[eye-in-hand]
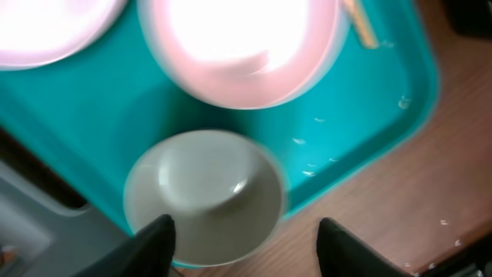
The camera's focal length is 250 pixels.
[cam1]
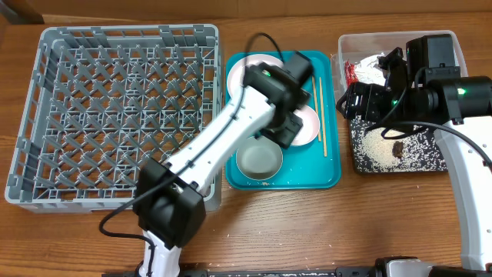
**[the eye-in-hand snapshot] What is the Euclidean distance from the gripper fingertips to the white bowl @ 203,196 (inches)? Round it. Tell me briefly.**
The white bowl @ 203,196 is located 6 inches from the end effector's fingertips.

